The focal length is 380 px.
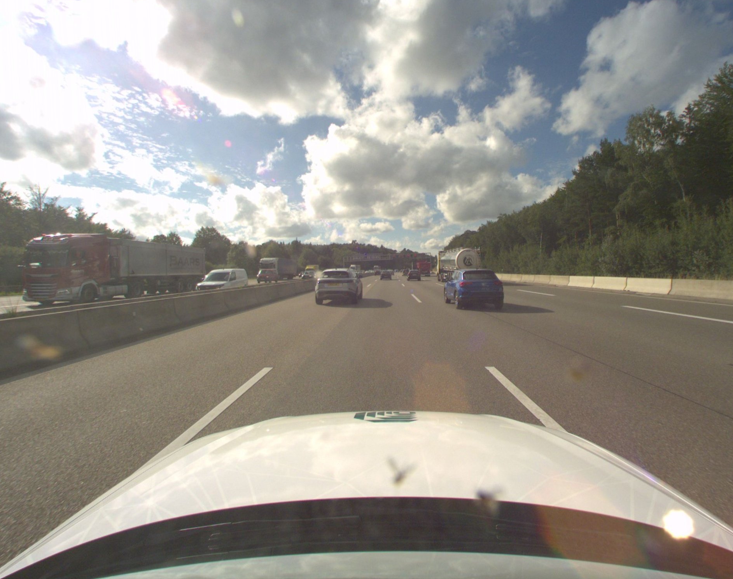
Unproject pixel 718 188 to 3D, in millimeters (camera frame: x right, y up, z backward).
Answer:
(46116, 13073, -46950)

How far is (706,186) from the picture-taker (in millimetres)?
47686

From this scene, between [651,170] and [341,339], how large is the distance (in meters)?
60.7

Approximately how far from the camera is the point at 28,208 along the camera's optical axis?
2254 inches

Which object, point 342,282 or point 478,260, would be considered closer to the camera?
point 342,282

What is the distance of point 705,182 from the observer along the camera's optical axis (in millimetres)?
48257

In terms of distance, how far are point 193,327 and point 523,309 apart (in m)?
10.8

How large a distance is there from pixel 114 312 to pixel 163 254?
69.3ft

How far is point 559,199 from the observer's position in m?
76.5

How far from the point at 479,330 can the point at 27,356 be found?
29.8 ft

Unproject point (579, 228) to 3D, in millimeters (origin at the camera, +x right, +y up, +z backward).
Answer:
(38010, 10771, -65265)

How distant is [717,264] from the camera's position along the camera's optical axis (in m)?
36.0

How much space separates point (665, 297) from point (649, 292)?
2.28m

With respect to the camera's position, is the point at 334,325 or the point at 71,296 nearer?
the point at 334,325

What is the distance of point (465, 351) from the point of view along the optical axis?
6.94 meters

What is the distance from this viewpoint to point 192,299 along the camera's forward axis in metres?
12.7

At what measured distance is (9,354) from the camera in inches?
257

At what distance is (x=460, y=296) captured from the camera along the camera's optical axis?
44.1 feet

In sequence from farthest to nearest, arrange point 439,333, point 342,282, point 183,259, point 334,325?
point 183,259, point 342,282, point 334,325, point 439,333

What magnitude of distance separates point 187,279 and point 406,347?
28.2 metres

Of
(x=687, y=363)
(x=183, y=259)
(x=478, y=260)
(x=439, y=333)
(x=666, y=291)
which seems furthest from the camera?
(x=478, y=260)

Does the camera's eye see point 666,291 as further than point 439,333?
Yes

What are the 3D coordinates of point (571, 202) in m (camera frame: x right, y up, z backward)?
(41.28, 17.27, -73.30)
